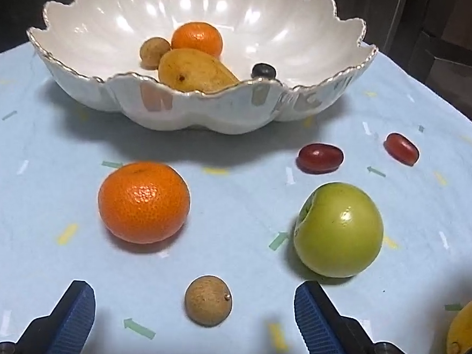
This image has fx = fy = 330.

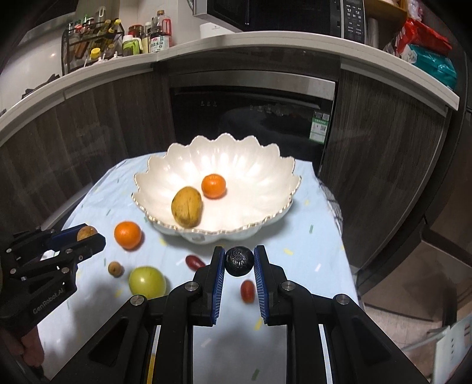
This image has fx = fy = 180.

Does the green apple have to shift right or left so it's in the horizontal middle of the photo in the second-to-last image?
Left.
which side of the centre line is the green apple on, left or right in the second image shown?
Left.
